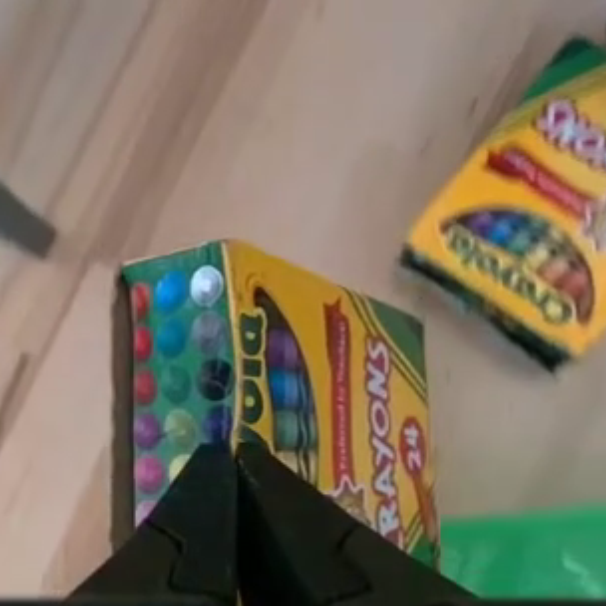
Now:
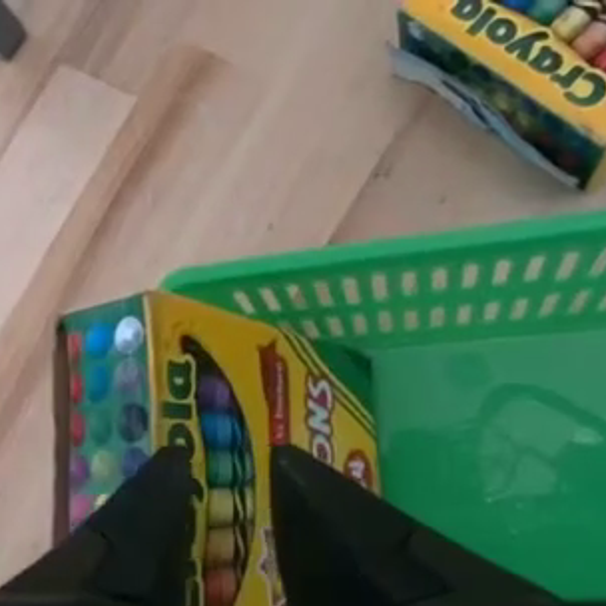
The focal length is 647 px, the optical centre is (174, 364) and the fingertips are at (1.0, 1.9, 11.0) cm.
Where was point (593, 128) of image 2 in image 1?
[567, 344]
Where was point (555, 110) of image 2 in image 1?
[537, 329]
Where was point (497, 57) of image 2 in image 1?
[487, 285]
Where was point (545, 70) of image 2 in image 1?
[524, 296]
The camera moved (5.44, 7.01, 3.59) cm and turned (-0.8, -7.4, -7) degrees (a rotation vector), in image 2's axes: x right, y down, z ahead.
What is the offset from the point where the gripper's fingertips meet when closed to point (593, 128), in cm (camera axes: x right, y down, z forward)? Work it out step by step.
In image 1: (567, 344)
Lens distortion: small
Without the rotation = (567, 344) rotated by (0.8, 7.4, 7) degrees = (692, 391)
Shift in y = 391 - 128 = 263 px
Pixels from centre = 391 - 364 = 27 px
Depth = (focal length * move down - pixels from centre * move ahead) / shift = (647 * 7.01 - 27 * 3.59) / 263 = (4535.47 - 96.93) / 263 = 4438.54 / 263 = 16.9 cm
Right of the camera ~ 11.1 cm
Down from the camera ~ -6.2 cm
From the fingertips = (right, down, depth) - fingertips = (11.1, -6.2, 16.9) - (1.0, 1.9, 11.0) = (10.1, -8.1, 5.9) cm
Between the fingers? no
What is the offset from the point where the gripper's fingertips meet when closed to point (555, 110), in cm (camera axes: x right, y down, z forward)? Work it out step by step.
In image 1: (537, 329)
Lens distortion: small
Without the rotation = (537, 329) rotated by (0.8, 7.4, 7) degrees = (659, 370)
Shift in y = 370 - 110 = 260 px
Pixels from centre = 370 - 364 = 6 px
Depth = (focal length * move down - pixels from centre * move ahead) / shift = (647 * 7.01 - 6 * 3.59) / 260 = (4535.47 - 21.54) / 260 = 4513.93 / 260 = 17.4 cm
Right of the camera ~ 10.4 cm
Down from the camera ~ -6.9 cm
From the fingertips = (right, down, depth) - fingertips = (10.4, -6.9, 17.4) - (1.0, 1.9, 11.0) = (9.4, -8.8, 6.4) cm
Between the fingers? no
